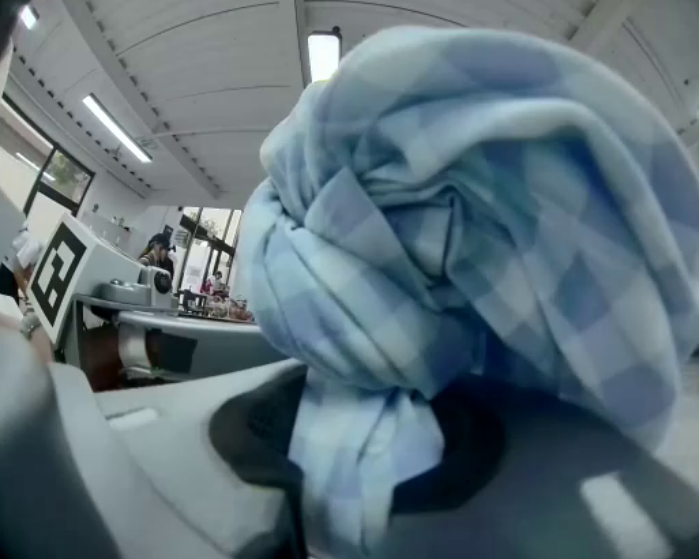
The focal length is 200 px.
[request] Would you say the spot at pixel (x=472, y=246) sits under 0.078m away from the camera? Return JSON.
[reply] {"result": true}
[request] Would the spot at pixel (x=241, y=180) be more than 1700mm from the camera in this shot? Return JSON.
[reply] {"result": true}
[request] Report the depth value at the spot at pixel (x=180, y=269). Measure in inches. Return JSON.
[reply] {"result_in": 143.4}
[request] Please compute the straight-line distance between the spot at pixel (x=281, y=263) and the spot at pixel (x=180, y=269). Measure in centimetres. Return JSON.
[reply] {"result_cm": 499.5}
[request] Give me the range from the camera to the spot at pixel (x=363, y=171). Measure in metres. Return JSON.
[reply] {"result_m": 0.067}
